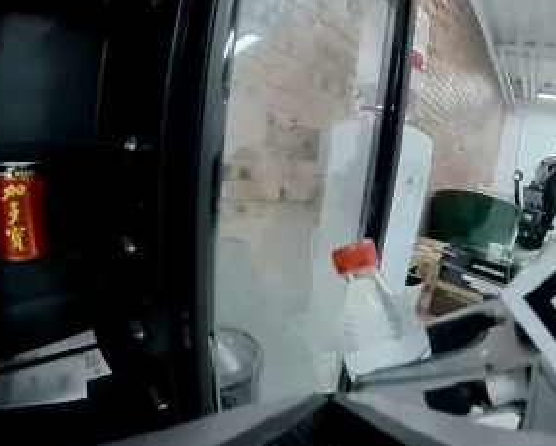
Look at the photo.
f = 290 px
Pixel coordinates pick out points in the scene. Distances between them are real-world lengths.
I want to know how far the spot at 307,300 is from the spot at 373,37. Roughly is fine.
Close to 19 in.
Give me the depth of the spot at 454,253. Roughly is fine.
Maybe 47 in.
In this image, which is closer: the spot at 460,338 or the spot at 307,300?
It's the spot at 460,338.
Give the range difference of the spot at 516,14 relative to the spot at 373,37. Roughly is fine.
72 in farther.
